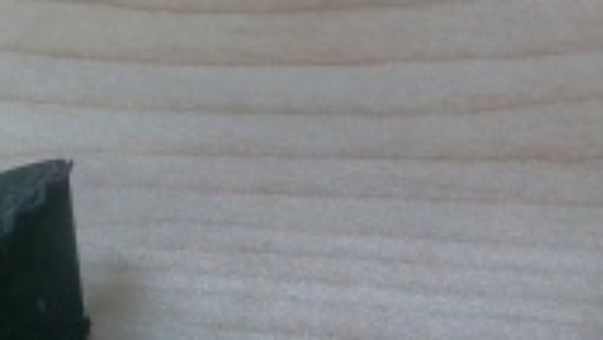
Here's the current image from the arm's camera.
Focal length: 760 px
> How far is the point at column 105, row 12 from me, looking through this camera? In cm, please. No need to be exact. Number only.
13
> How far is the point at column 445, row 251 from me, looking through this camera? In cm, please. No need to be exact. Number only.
11
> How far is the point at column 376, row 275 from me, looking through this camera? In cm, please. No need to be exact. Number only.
11
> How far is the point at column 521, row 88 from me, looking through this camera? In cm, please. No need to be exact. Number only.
12
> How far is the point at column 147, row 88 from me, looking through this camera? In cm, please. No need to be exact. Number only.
12
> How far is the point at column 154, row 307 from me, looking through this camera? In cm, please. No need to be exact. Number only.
11
